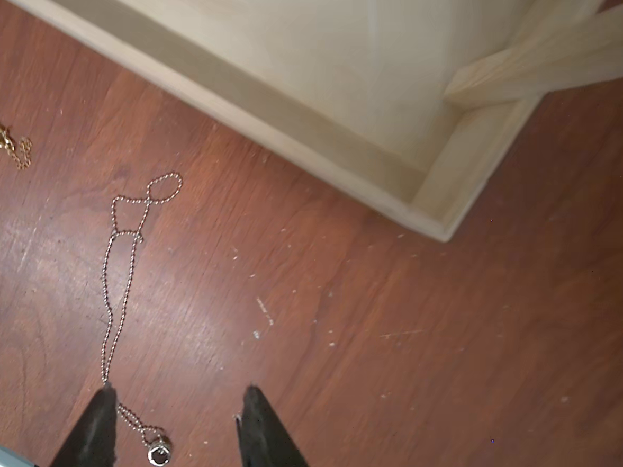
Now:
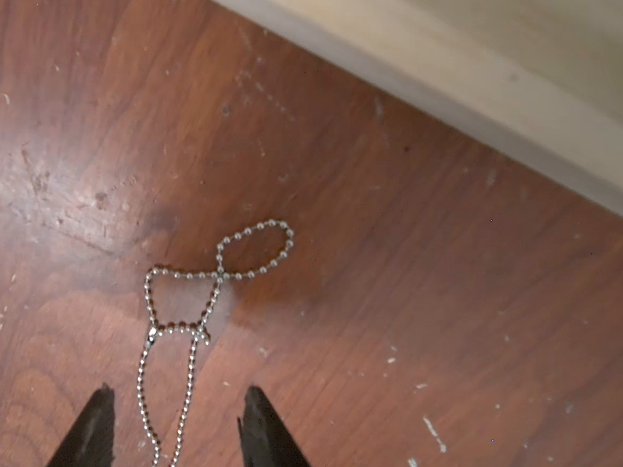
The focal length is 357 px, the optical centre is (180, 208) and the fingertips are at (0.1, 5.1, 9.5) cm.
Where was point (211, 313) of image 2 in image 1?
[144, 224]
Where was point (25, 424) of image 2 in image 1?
[35, 299]
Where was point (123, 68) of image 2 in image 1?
[110, 103]
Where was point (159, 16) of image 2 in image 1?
[126, 84]
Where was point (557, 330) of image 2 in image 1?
[311, 242]
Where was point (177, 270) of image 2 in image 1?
[128, 198]
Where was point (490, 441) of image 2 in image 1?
[295, 318]
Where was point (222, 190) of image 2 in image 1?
[150, 158]
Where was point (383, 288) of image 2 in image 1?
[226, 213]
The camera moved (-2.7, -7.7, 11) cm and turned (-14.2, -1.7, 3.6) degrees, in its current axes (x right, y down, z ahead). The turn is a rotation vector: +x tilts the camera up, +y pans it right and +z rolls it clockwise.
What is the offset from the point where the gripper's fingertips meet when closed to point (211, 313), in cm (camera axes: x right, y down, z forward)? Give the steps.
In image 1: (144, 224)
Lens distortion: small
Without the rotation = (144, 224) rotated by (14.2, 1.7, -3.6) degrees = (152, 137)
Disparity in y = 137 - 313 = -176 px
Pixels from centre = 137 - 208 = -71 px
Depth = (focal length * move down - pixels from centre * move ahead) / disparity = (357 * (-7.7) - (-71) * 11) / (-176) = (-2748.9 - (-781)) / (-176) = -1967.9 / (-176) = 11.2 cm
Right of the camera ~ 1.0 cm
Down from the camera ~ 3.1 cm
From the fingertips = (right, down, depth) - fingertips = (1.0, 3.1, 11.2) - (0.1, 5.1, 9.5) = (0.9, -2.0, 1.7) cm
Between the fingers? no
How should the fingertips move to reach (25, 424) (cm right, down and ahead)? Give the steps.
In image 1: (35, 299)
Lens distortion: small
Without the rotation = (35, 299) rotated by (14.2, 1.7, -3.6) degrees = (55, 216)
Disparity in y = 216 - 424 = -208 px
Pixels from centre = 216 - 208 = 8 px
Depth = (focal length * move down - pixels from centre * move ahead) / disparity = (357 * (-7.7) - 8 * 11) / (-208) = (-2748.9 - 88) / (-208) = -2836.9 / (-208) = 13.6 cm
Right of the camera ~ -5.9 cm
Down from the camera ~ 7.7 cm
From the fingertips = (right, down, depth) - fingertips = (-5.9, 7.7, 13.6) - (0.1, 5.1, 9.5) = (-6.0, 2.6, 4.1) cm
Between the fingers? no
